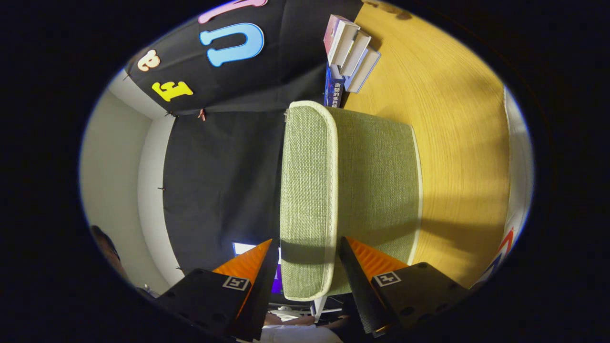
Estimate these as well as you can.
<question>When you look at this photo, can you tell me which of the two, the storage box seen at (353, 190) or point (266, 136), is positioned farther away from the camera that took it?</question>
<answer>point (266, 136)</answer>
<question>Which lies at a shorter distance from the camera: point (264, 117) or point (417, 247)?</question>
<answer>point (417, 247)</answer>
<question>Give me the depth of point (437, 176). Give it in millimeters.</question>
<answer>143</answer>
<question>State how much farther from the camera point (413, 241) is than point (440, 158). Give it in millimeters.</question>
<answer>23</answer>
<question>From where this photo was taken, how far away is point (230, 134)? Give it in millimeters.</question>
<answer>1051</answer>
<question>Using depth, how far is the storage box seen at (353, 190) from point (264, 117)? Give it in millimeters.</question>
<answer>1124</answer>
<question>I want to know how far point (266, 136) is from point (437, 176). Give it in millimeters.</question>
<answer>1069</answer>
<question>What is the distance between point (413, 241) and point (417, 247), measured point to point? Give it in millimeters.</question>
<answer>16</answer>
